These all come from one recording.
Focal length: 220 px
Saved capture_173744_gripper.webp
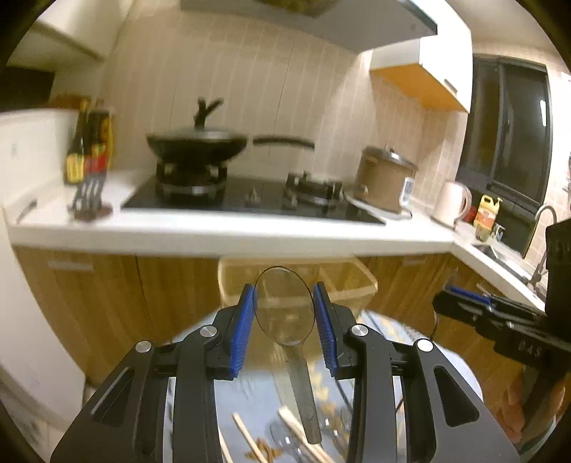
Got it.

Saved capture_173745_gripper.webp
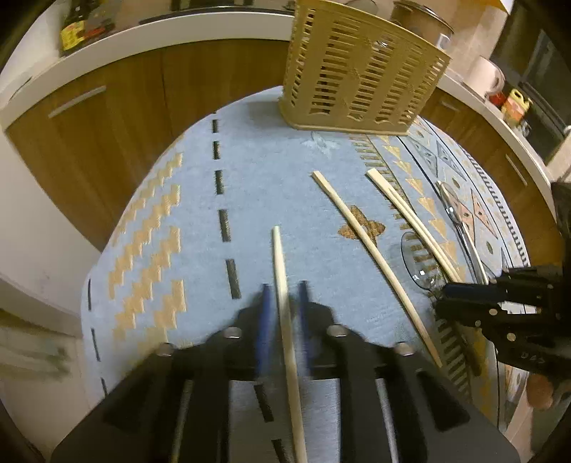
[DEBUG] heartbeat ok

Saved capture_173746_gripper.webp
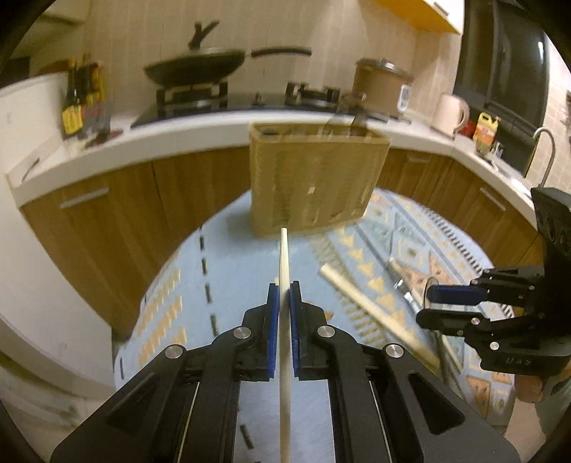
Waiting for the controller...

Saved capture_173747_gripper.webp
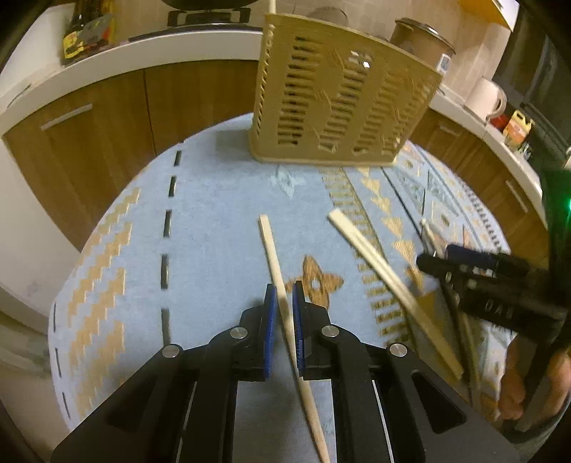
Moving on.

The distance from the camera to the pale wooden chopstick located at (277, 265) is 6.0in.
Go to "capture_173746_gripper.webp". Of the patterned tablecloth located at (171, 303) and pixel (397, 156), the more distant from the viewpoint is pixel (397, 156).
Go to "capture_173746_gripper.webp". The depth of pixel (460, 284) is 10.3in.
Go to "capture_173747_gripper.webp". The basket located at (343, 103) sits 6.4in from the camera.
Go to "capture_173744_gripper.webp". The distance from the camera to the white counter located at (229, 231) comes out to 15.1in.
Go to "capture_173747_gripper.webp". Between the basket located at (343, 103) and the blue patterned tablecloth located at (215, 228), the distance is 6.0in.
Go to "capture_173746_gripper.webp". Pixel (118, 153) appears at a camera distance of 11.4in.
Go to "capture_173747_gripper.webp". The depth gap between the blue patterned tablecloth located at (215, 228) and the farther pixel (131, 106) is 3.8in.
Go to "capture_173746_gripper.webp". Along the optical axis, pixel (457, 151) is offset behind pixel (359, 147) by 16.0in.
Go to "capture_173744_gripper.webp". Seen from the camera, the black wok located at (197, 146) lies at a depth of 18.3in.
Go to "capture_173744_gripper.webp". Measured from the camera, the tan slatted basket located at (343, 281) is 11.9in away.
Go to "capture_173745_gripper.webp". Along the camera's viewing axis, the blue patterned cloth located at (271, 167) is 7.2in out.
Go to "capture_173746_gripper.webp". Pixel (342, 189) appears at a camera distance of 11.0in.
